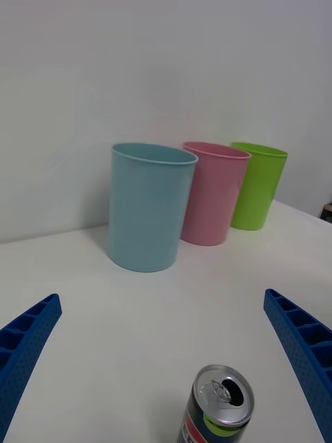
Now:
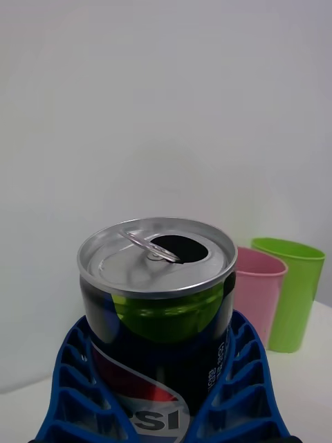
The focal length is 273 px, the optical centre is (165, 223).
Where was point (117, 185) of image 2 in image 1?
[119, 79]
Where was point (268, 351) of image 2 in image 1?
[231, 228]
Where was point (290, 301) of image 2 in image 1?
[254, 189]
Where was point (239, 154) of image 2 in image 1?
[226, 60]
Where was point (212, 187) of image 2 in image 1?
[200, 90]
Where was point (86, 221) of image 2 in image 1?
[95, 108]
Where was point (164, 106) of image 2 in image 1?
[161, 8]
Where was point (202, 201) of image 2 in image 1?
[190, 102]
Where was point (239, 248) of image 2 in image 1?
[219, 145]
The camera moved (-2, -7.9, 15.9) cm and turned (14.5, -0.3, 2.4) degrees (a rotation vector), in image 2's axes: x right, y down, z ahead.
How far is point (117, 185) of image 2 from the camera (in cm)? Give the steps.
In image 1: (119, 79)
Lens distortion: small
Corrected for the turn = (119, 79) rotated by (-14.5, 0.3, -2.4) degrees = (120, 160)
Parallax in y = 160 - 185 = -25 px
Pixels from centre = 160 - 223 = -63 px
Depth = (focal length * move down - pixels from centre * move ahead) / parallax = (273 * (-7.9) - (-63) * 15.9) / (-25) = (-2156.7 - (-1001.7)) / (-25) = -1155 / (-25) = 46.2 cm
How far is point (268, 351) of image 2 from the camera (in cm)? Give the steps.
In image 1: (231, 228)
Lens distortion: small
Corrected for the turn = (231, 228) rotated by (-14.5, 0.3, -2.4) degrees = (237, 296)
Parallax in y = 296 - 351 = -55 px
Pixels from centre = 296 - 223 = 73 px
Depth = (focal length * move down - pixels from centre * move ahead) / parallax = (273 * (-7.9) - 73 * 15.9) / (-55) = (-2156.7 - 1160.7) / (-55) = -3317.4 / (-55) = 60.3 cm
